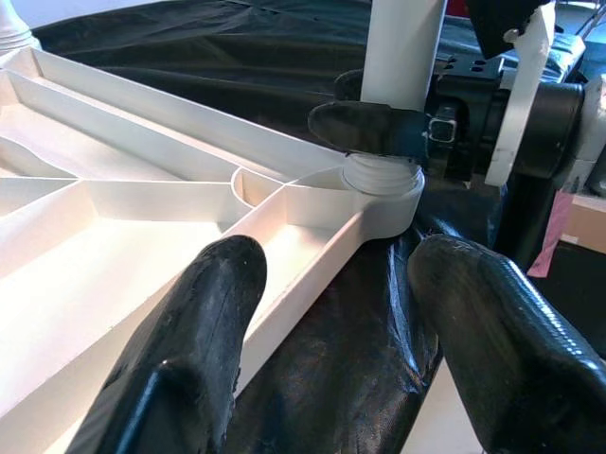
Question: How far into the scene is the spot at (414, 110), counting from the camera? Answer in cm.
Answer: 20.0 cm

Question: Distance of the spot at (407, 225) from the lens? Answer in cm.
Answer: 24.4 cm

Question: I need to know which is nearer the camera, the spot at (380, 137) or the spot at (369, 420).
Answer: The spot at (369, 420)

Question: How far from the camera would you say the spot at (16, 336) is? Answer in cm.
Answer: 17.4 cm

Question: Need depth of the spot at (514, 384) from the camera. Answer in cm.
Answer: 6.1 cm

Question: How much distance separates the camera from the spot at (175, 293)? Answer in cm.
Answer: 7.0 cm

